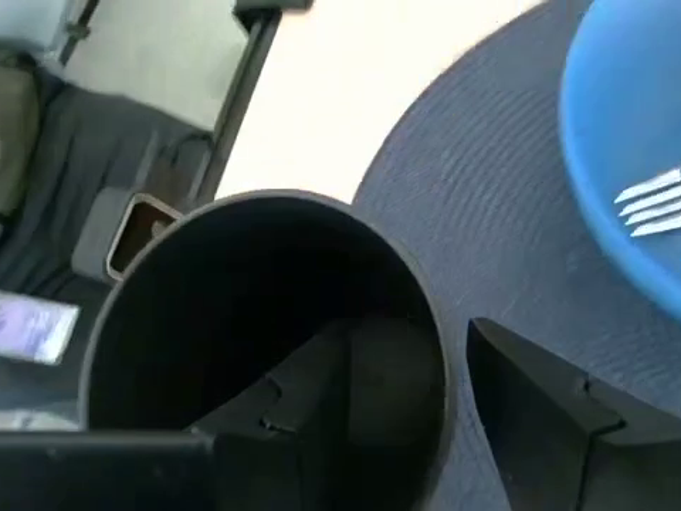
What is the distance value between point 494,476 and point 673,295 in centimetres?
9.9

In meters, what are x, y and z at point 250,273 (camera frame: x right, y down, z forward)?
(-0.026, 0.005, 0.134)

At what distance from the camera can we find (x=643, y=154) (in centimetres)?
18.8

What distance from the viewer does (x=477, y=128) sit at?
22.8 centimetres

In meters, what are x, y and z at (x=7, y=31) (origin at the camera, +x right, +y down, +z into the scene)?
(-0.495, -0.334, 0.707)

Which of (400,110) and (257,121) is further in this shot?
(257,121)

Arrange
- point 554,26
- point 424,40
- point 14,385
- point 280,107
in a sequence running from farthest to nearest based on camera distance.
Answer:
1. point 14,385
2. point 280,107
3. point 424,40
4. point 554,26

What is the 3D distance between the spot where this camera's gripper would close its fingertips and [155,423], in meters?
0.07

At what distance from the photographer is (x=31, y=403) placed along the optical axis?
571mm

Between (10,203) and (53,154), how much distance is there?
0.09 meters

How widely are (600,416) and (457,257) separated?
0.507ft

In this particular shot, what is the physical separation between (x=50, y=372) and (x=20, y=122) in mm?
302

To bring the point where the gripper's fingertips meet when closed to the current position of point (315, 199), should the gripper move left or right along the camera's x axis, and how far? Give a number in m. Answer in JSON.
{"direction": "left", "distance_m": 0.021}

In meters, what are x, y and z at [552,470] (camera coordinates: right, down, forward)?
(0.032, 0.032, 0.066)

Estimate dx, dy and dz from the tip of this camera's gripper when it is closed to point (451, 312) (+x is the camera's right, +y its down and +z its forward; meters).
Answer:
(0.034, 0.007, 0.095)

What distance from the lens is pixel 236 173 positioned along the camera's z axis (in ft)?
0.91

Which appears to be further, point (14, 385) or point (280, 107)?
point (14, 385)

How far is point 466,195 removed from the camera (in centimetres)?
21.9

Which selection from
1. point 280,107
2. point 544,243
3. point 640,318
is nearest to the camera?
point 640,318

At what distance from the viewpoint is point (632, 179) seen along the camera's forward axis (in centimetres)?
18.7

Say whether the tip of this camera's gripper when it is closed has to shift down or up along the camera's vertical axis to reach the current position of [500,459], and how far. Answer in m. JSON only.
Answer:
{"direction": "down", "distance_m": 0.019}

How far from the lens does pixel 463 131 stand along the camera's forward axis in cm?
23.0

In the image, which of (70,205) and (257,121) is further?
(70,205)

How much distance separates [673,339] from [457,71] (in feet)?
0.54

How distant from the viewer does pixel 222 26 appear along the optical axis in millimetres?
1589

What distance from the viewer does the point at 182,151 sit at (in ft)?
0.91

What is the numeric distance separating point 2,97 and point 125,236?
1.571 feet
